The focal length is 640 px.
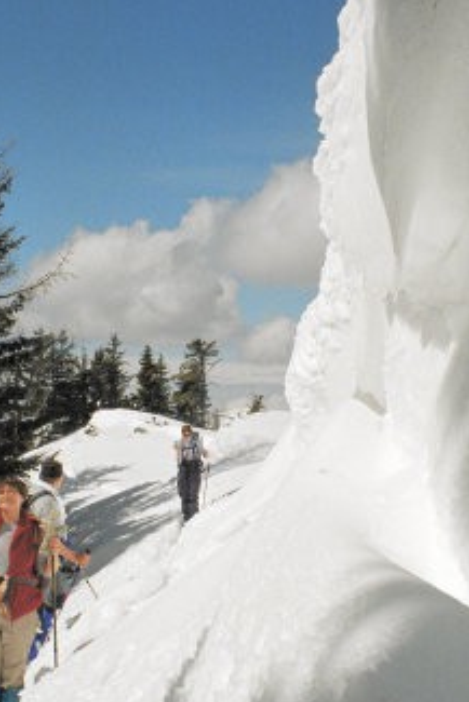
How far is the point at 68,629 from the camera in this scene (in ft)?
24.5

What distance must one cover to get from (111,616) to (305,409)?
11.7 ft

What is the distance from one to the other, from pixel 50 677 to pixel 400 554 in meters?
3.37

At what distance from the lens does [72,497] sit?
787 inches

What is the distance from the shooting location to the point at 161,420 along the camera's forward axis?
110ft

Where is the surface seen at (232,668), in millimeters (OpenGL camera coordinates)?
(-10, -1600, -3089)

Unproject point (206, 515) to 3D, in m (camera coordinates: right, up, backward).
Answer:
(-0.43, -2.52, -9.55)

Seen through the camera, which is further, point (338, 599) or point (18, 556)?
point (18, 556)

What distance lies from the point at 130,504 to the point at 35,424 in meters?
3.41

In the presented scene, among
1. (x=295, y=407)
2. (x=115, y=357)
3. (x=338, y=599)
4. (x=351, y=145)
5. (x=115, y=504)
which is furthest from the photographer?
(x=115, y=357)

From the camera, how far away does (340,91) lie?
5.82 metres

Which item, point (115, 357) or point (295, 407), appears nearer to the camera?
point (295, 407)

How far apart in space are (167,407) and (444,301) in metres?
63.8

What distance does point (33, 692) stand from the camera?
207 inches

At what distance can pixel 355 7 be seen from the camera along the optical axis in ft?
16.6

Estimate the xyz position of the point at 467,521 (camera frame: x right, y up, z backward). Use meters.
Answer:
(1.37, -1.01, -3.73)

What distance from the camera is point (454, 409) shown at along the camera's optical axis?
12.8 feet

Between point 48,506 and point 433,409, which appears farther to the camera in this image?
point 48,506

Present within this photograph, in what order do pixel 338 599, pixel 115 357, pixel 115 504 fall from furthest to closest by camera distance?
pixel 115 357 > pixel 115 504 > pixel 338 599

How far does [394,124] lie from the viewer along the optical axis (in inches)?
127

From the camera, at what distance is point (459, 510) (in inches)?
150

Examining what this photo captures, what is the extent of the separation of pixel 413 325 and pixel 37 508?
12.8 feet

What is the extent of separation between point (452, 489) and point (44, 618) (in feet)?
21.3
